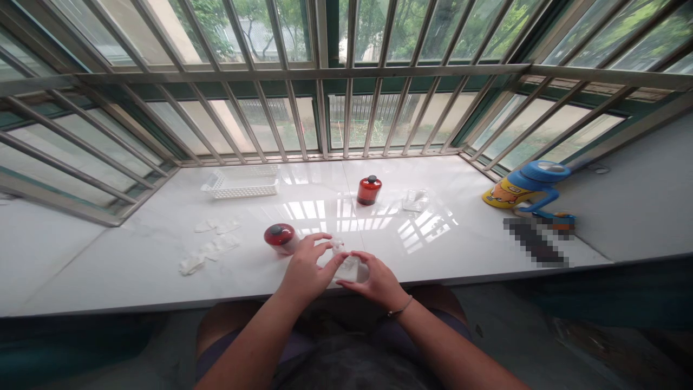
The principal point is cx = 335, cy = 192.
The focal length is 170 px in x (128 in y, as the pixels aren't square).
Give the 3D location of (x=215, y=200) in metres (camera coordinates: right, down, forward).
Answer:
(-0.463, 0.041, 0.643)

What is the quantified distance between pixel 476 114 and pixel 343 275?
0.99 meters

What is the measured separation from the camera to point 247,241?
0.50 m

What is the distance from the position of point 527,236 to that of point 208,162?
1.34 metres

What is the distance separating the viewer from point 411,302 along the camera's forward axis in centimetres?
34.5

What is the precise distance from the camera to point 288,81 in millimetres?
532

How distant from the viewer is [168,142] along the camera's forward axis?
725 millimetres

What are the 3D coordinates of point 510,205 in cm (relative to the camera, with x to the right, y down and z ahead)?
(59.7, 5.7, 56.9)

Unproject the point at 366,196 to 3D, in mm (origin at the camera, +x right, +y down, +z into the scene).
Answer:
(104, 15, 571)

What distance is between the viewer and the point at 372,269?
1.181ft

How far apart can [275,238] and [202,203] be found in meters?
0.45

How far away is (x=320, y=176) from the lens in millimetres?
1051

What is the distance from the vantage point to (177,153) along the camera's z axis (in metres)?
0.79

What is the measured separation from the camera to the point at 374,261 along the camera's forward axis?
37.0cm

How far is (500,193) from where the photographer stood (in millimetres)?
558
